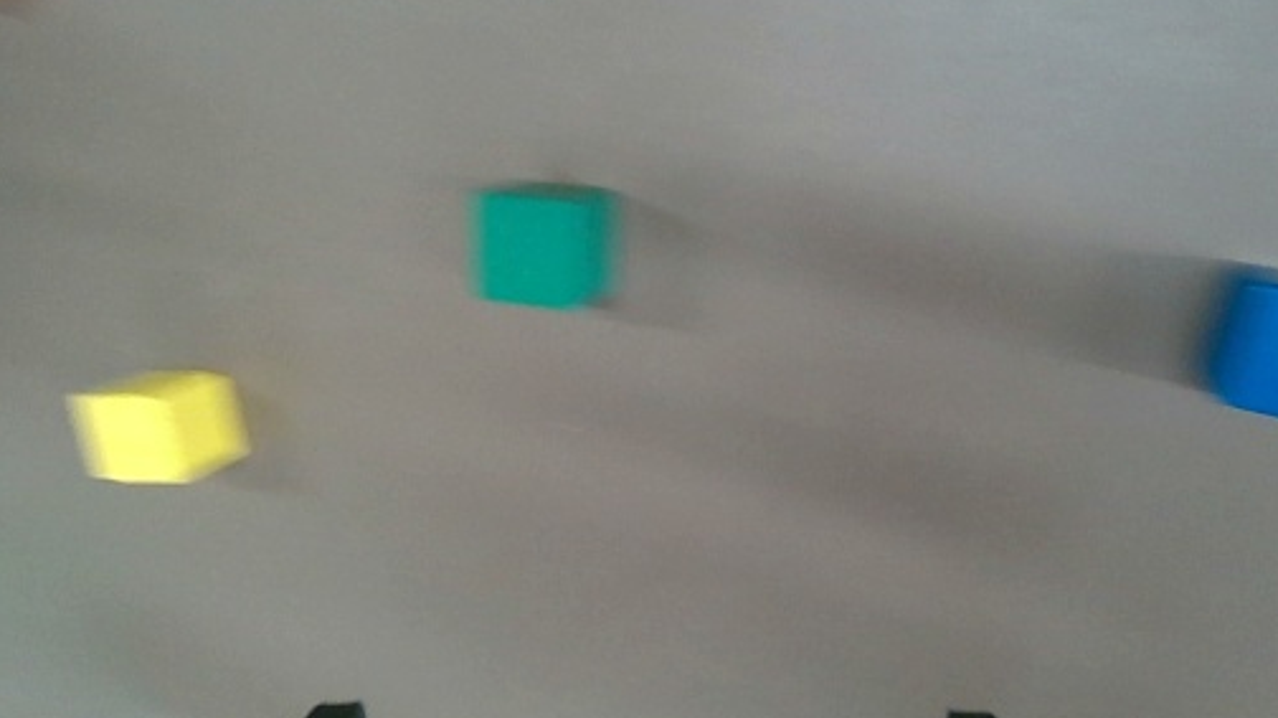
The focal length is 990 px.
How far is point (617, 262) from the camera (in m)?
0.474
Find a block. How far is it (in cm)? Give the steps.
Pixel: (168, 427)
Edge pixels: (146, 373), (173, 482)
Apparent size = sqrt((173 - 146)^2 + (482 - 373)^2) = 112 px
Physical size ≈ 6.3 cm
Depth = focal length * physical size / apparent size = 990 * 6.3 / 112 = 55.7 cm
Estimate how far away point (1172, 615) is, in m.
0.455
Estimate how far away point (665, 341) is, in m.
0.479
